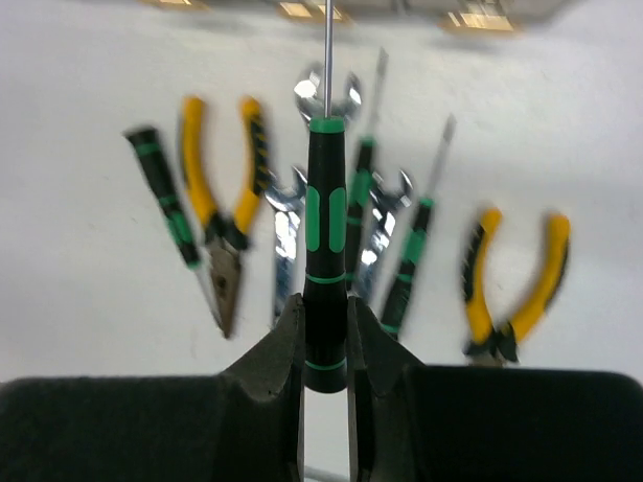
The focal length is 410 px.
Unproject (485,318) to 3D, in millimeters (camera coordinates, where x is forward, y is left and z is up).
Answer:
(250, -101, -48)

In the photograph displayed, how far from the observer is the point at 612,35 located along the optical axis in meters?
0.212

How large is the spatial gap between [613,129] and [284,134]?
18.9cm

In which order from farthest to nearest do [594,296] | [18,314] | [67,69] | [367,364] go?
[18,314], [67,69], [594,296], [367,364]

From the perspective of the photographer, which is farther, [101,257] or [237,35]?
[101,257]

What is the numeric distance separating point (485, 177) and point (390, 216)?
0.200ft

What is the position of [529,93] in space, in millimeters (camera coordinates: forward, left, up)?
(227, -117, 83)

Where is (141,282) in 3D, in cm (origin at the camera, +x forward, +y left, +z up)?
(30.9, 13.5, -3.1)

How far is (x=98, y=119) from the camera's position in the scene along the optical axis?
0.285 meters

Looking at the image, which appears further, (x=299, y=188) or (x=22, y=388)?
(x=299, y=188)

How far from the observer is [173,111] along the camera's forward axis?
27.2 centimetres

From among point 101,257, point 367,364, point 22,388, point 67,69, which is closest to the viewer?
point 22,388

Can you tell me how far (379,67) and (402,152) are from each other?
0.167ft

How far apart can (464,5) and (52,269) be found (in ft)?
1.101

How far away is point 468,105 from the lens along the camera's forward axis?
23.5 cm

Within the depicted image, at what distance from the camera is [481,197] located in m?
0.245

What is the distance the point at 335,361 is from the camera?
0.435 feet

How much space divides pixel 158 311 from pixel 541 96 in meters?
0.293

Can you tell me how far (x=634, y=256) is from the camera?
0.770ft

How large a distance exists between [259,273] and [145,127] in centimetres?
12.4

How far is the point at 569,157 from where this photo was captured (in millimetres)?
230

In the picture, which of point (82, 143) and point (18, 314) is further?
point (18, 314)

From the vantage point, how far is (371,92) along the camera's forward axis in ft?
0.800
